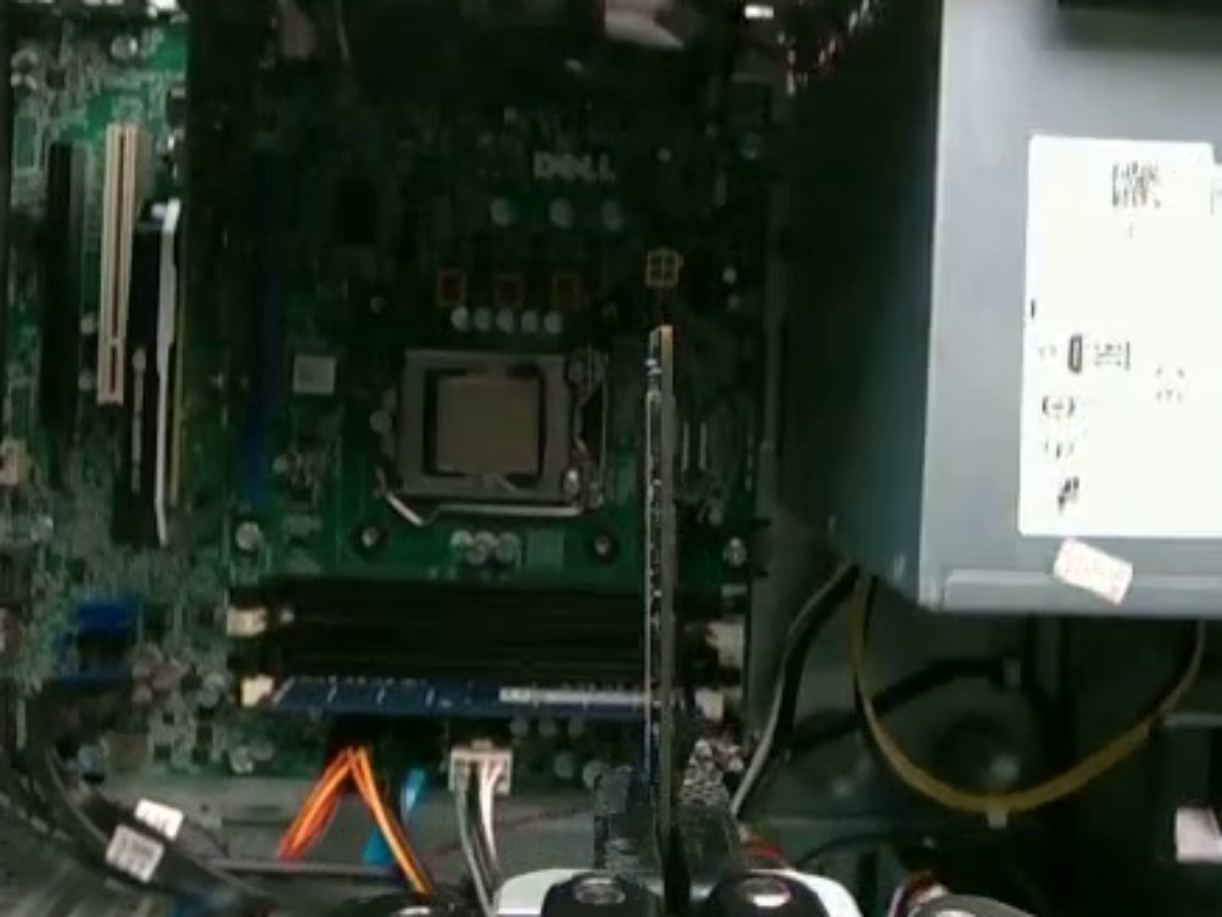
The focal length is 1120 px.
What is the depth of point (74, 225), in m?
0.349
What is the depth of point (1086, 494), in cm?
22.1
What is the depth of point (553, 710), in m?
0.335
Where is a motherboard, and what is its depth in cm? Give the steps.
Pixel: (334, 321)
Edge pixels: (5, 389), (764, 431)
Apparent size = √((764 - 5)² + (431 - 389)²) = 760 px
Physical size ≈ 24.5 cm
Depth = focal length · physical size / apparent size = 1120 · 24.5 / 760 = 36.1 cm
